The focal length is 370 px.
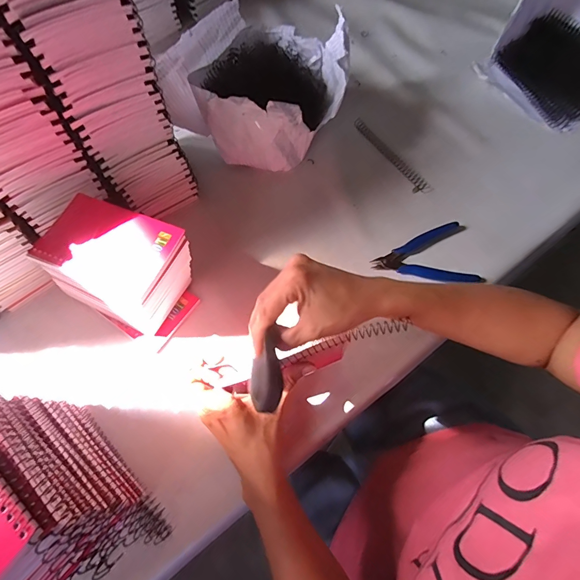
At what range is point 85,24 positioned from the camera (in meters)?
0.297

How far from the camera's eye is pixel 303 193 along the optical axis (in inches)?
19.99

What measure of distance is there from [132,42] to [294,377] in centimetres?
33.1

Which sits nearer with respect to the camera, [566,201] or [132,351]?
[132,351]

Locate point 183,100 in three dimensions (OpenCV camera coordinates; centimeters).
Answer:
(-14.7, -26.3, 50.9)

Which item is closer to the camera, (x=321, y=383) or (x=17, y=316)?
(x=321, y=383)

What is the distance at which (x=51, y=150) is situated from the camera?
35.6 cm

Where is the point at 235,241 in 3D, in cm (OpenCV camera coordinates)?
(-7.1, -6.3, 48.0)

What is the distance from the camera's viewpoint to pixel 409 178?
51.0 cm

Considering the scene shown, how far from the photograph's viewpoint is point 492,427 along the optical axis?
465mm

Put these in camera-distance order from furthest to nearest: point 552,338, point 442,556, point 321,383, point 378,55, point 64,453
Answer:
point 378,55
point 321,383
point 552,338
point 64,453
point 442,556

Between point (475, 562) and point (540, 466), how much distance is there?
0.080 meters

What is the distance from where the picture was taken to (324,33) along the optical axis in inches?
26.07

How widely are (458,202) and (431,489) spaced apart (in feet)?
1.125

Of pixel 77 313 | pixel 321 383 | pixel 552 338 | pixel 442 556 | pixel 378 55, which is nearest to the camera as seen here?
pixel 442 556

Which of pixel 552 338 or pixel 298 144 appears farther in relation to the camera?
pixel 298 144

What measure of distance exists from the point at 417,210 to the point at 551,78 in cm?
37.1

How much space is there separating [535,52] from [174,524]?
82.6 cm

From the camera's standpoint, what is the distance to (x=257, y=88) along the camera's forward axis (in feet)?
1.601

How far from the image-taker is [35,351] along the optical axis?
1.398 ft

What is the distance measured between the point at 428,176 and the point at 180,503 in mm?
494

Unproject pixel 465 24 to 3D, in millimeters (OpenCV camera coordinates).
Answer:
(305, -462, 641)

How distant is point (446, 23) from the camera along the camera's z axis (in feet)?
2.125
